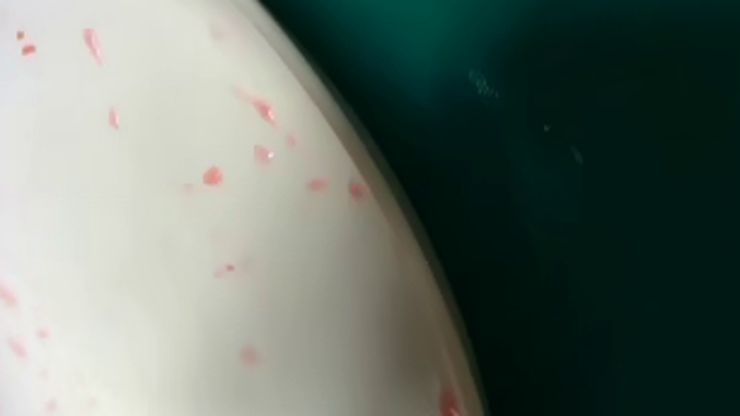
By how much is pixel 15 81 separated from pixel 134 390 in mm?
43

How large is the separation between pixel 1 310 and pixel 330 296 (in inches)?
2.00

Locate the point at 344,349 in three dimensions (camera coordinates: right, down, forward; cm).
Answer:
(-0.3, 1.8, 9.8)

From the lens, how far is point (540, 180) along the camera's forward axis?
8.9 centimetres

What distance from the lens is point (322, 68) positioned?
95mm

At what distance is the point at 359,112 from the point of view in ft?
0.310

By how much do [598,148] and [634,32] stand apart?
0.013 metres

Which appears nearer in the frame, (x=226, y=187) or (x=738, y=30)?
(x=738, y=30)

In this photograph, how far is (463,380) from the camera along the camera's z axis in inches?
3.71

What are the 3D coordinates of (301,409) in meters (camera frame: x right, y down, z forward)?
(-0.008, 0.026, 0.103)

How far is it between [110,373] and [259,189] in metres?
0.037

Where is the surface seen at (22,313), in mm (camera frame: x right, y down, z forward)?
(-47, 15, 117)

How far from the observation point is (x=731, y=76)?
0.258ft

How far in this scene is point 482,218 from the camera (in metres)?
0.092

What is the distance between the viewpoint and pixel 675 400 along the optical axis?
89 millimetres

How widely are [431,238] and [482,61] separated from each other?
0.022 metres

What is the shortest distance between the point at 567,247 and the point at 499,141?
0.015m

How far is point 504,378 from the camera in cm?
9.5

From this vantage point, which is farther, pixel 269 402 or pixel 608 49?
pixel 269 402

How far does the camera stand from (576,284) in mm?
90
